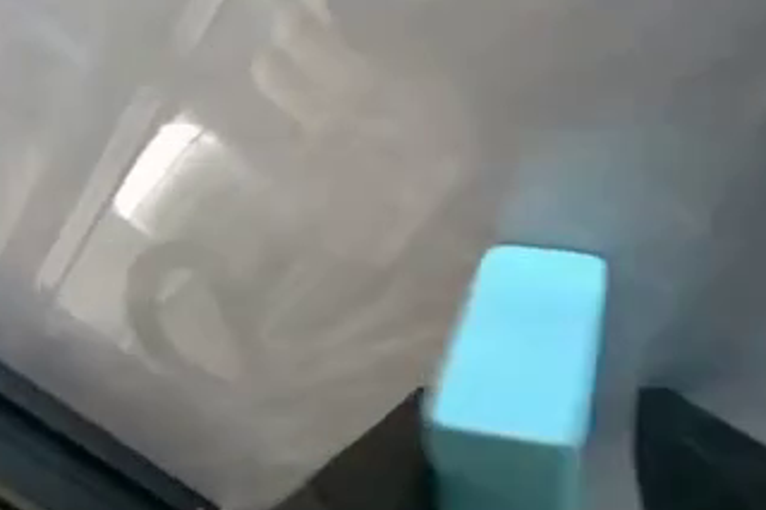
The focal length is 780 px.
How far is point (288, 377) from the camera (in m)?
0.122
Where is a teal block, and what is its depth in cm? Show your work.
Pixel: (508, 403)
Opposite edges: (431, 463), (578, 482)
Apparent span = √((578 − 431)² + (482 − 463)²) = 148 px
Physical span ≈ 1.4 cm
Depth = focal length × physical span / apparent span = 780 × 1.4 / 148 = 7.4 cm
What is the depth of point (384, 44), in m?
0.082
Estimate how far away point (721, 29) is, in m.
0.072
